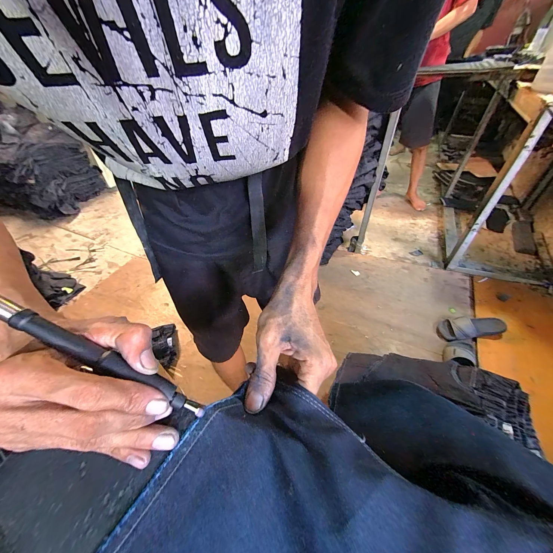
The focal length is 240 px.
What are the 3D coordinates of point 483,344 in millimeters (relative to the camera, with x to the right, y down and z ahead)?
(1025, 336, 1185)

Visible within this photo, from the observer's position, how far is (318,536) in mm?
136

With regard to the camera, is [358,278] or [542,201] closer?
[358,278]

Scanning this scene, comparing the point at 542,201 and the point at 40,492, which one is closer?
the point at 40,492

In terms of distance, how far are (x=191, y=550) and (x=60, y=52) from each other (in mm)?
305

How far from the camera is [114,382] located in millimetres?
158

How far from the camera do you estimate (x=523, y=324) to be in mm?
1255

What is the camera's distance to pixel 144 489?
16.4 centimetres

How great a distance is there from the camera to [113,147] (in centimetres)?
20.9

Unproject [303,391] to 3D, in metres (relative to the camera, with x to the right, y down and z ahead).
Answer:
(0.024, 0.102, 0.212)

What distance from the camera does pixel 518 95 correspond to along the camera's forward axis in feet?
4.263

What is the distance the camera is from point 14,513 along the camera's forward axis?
6.42 inches

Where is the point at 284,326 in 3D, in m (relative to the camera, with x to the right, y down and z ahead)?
(0.008, 0.048, 0.230)

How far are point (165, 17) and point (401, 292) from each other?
5.378 ft

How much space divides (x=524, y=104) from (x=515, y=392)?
1.492 meters

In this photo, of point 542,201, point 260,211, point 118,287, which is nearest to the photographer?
point 260,211

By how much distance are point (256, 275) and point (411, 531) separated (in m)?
0.427

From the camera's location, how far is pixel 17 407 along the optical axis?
14.2 cm

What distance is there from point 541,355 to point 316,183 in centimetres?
154.5

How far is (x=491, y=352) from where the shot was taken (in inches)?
45.41

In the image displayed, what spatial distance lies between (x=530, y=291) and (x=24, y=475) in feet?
6.979

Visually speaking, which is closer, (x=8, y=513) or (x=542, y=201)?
(x=8, y=513)

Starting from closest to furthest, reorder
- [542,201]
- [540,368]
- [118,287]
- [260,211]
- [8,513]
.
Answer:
[8,513] → [260,211] → [540,368] → [118,287] → [542,201]
